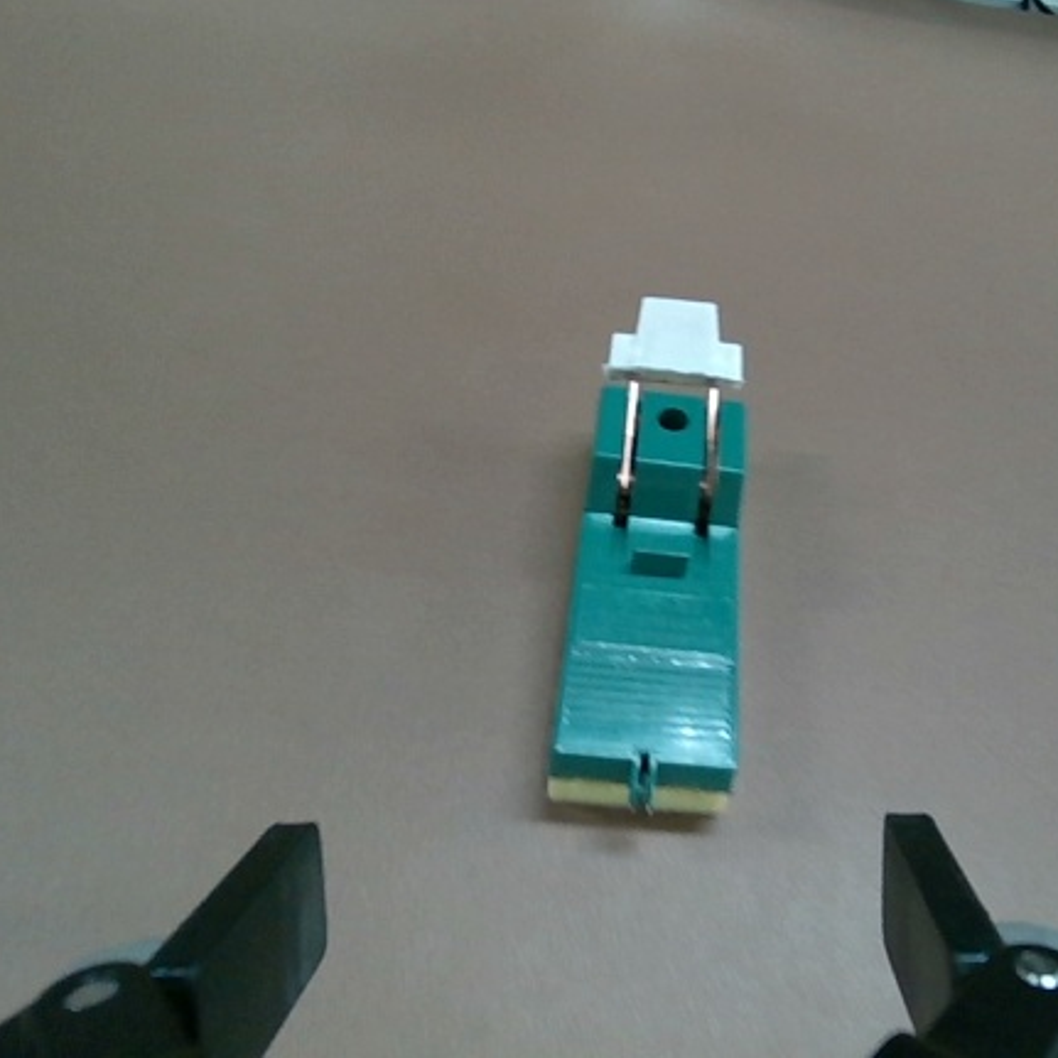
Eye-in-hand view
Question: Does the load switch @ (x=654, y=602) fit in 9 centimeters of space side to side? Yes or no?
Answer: yes

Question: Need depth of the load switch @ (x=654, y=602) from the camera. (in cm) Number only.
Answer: 23.8

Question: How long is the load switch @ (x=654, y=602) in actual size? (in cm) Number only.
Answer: 14.1

